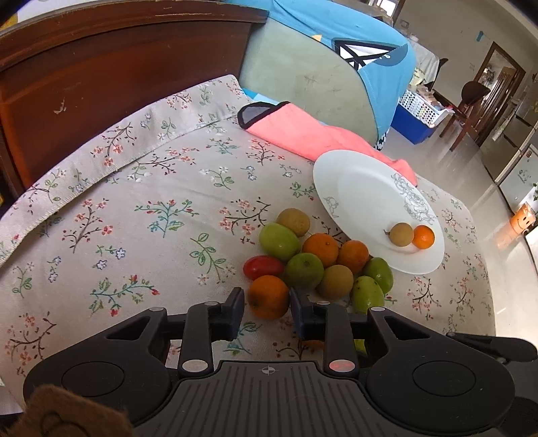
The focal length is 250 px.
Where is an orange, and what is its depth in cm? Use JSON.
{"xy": [322, 244], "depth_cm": 20.6}
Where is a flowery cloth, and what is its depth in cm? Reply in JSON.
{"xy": [155, 213], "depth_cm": 20.8}
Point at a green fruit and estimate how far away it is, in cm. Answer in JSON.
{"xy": [279, 241], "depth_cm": 19.9}
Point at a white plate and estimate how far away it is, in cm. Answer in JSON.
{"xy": [363, 193], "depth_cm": 30.4}
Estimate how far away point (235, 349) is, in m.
0.157
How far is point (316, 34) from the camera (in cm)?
34.4
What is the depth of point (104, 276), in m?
0.161
